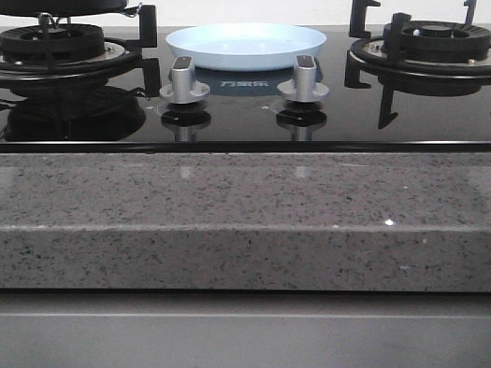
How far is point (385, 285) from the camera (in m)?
0.244
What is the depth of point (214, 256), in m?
0.239
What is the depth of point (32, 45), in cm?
47.6
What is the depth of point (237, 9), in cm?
77.5
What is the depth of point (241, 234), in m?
0.234
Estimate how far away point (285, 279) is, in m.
0.244
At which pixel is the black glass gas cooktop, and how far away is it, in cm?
(243, 112), 84.9 cm
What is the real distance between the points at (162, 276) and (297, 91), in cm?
17.5
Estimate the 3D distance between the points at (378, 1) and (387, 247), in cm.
63.3
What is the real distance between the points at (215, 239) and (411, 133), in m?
0.710
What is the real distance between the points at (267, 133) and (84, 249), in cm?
64.3
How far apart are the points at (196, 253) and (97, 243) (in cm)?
5.1
